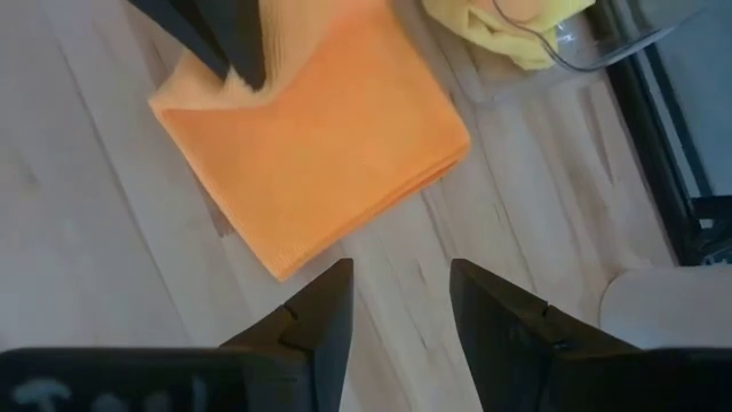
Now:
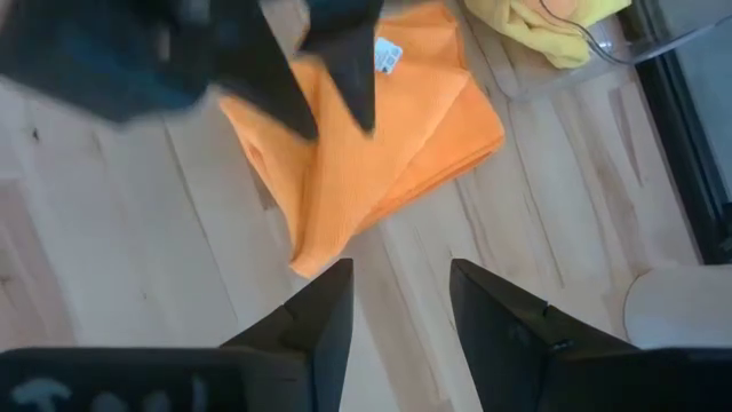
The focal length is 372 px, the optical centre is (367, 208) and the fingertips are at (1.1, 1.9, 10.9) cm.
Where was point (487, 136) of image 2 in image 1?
[453, 144]
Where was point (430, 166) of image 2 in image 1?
[394, 179]
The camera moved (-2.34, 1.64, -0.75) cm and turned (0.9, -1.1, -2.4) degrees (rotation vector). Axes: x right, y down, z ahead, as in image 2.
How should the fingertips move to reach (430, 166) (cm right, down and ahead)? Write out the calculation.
Same point in image 1: (394, 179)
Lens distortion: small
With the camera's turn undone = (394, 179) rotated by (-0.9, 1.1, 2.4) degrees = (402, 186)
Disparity in x = 402 - 430 = -28 px
Pixels from centre = 402 - 367 = 35 px
Depth = (focal length * move right - pixels from centre * move ahead) / disparity = (372 * (-2.34) - 35 * (-0.75)) / (-28) = (-870.48 - (-26.25)) / (-28) = -844.23 / (-28) = 30.2 cm
Right of the camera = (x - centre x) * depth / focal length = (430 - 367) * 30.2 / 372 = 5.1 cm
Down from the camera = (y - centre y) * depth / focal length = (166 - 208) * 30.2 / 372 = -3.4 cm
From the fingertips = (right, down, depth) - fingertips = (5.1, -3.4, 30.2) - (1.1, 1.9, 10.9) = (4.0, -5.3, 19.3) cm
Would closing now pinch that exact spot? no
